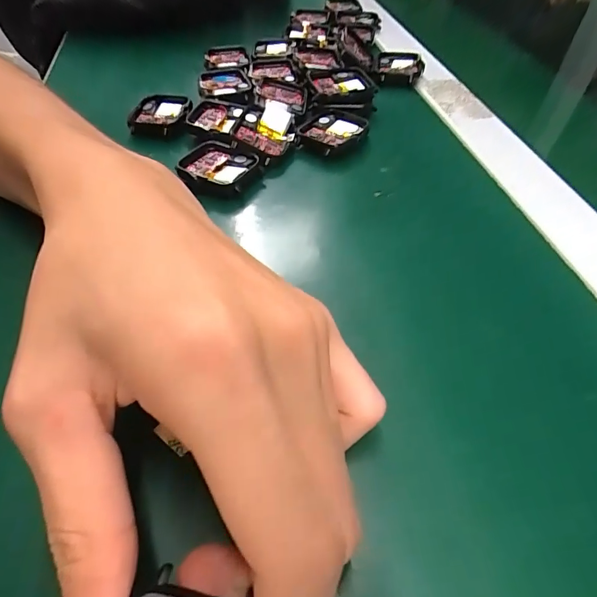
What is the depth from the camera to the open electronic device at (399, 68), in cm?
33.7
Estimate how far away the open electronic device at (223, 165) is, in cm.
25.0
